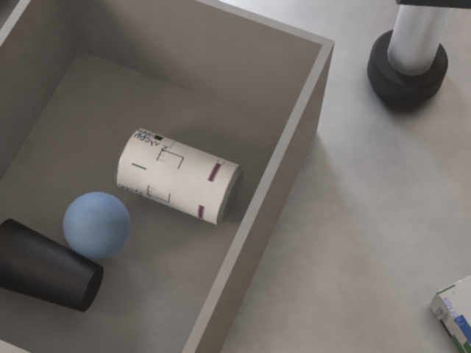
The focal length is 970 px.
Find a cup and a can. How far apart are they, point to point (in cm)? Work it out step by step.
Cup: at (45, 268), depth ≈ 93.1 cm
Can: at (178, 176), depth ≈ 98.2 cm
Gap across the image ≈ 15.3 cm
Depth gap = 98.2 − 93.1 = 5.1 cm
Total distance = √(gap across the image² + depth gap²) = √(15.3² + 5.1²) = 16.1 cm
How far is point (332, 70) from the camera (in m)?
1.129
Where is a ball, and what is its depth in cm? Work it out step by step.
Pixel: (96, 225)
Opposite edges: (63, 225), (130, 225)
Span in pixels = 130 − 63 = 67 px
Actual span ≈ 6.5 cm
Distance = focal length × actual span / span in pixels = 970 × 6.5 / 67 = 94.1 cm
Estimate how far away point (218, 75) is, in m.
1.055
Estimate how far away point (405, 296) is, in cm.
99.9
